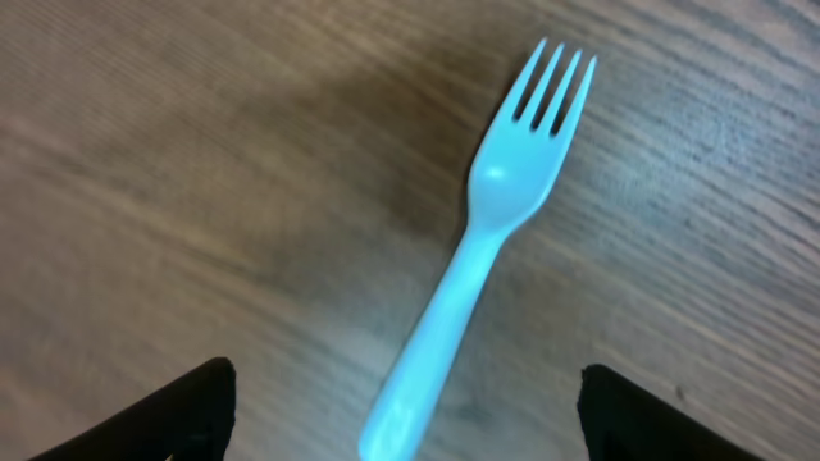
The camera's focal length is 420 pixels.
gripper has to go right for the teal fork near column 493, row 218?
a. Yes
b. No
a

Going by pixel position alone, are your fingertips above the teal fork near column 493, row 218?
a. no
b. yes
a

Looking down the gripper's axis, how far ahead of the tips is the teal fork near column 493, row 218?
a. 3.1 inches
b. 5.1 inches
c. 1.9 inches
c

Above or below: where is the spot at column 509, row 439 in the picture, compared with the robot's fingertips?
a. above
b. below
b

